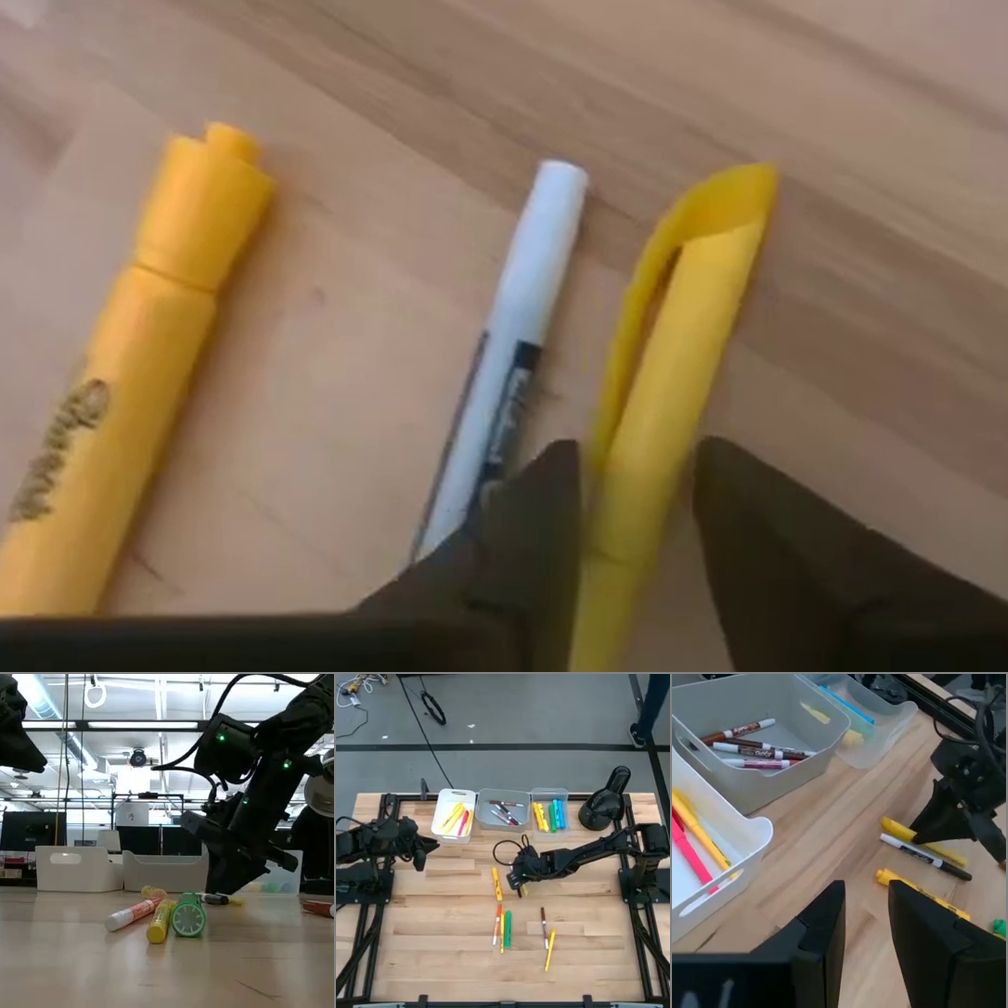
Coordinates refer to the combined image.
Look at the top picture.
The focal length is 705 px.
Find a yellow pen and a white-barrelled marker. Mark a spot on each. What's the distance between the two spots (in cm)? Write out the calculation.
Yellow pen: pixel (651, 369), depth ≈ 10.0 cm
White-barrelled marker: pixel (503, 369), depth ≈ 10.3 cm
Offset in the image plane ≈ 2.1 cm
Depth offset = 10.3 − 10.0 = 0.3 cm
Total distance = √(offset in the image plane² + depth offset²) = √(2.1² + 0.3²) = 2.1 cm
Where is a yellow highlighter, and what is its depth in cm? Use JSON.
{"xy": [124, 391], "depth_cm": 11.0}
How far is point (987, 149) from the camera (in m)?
0.099
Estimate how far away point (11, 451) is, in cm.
12.4
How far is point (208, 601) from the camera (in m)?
0.114
